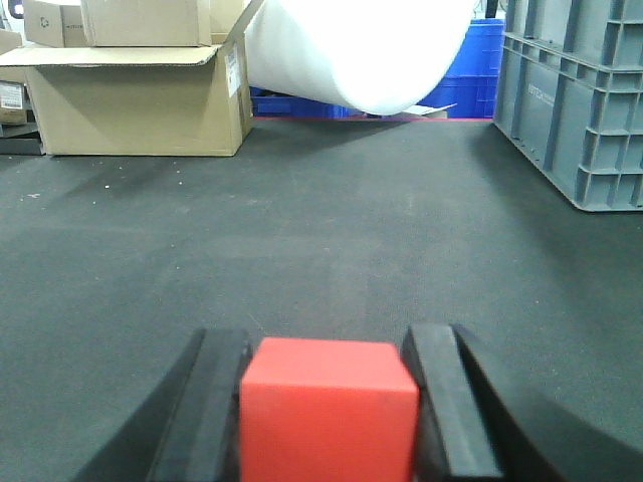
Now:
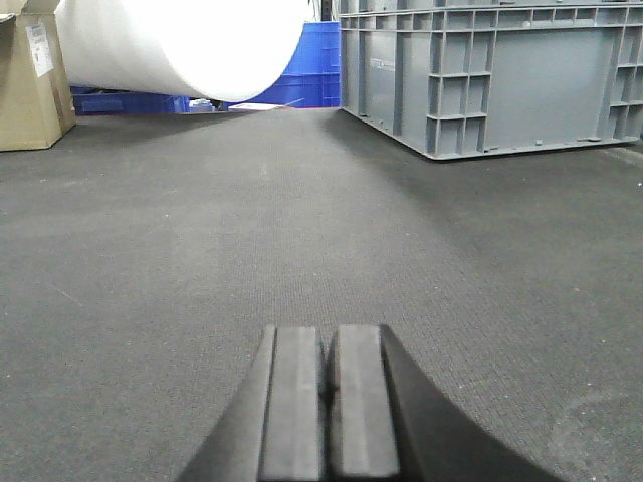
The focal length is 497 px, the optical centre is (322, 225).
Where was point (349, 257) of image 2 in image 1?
[477, 321]
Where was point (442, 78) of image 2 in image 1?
[599, 135]
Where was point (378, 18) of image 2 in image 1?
[542, 51]
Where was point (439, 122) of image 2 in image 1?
[591, 175]
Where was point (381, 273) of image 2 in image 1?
[504, 344]
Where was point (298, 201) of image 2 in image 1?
[439, 246]
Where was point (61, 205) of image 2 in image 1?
[246, 225]
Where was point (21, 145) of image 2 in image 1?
[213, 153]
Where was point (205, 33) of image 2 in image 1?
[370, 55]
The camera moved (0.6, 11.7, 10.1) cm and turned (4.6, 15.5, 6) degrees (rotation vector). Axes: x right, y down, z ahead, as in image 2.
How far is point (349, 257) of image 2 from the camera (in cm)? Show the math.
In image 1: (477, 321)
Lens distortion: small
Without the rotation = (477, 321) rotated by (-4.6, -15.5, -6) degrees = (350, 348)
Shift in y = 348 - 257 = 91 px
Pixels from centre = 348 - 225 = 123 px
Depth = (focal length * move down - pixels from centre * move ahead) / shift = (497 * 11.7 - 123 * 10.1) / 91 = (5814.9 - 1242.3) / 91 = 4572.6 / 91 = 50.2 cm
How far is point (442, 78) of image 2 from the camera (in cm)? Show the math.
In image 1: (599, 135)
Lens distortion: small
Without the rotation = (599, 135) rotated by (-4.6, -15.5, -6) degrees = (433, 164)
Shift in y = 164 - 78 = 86 px
Pixels from centre = 164 - 225 = -61 px
Depth = (focal length * move down - pixels from centre * move ahead) / shift = (497 * 11.7 - (-61) * 10.1) / 86 = (5814.9 - (-616.1)) / 86 = 6431 / 86 = 74.8 cm
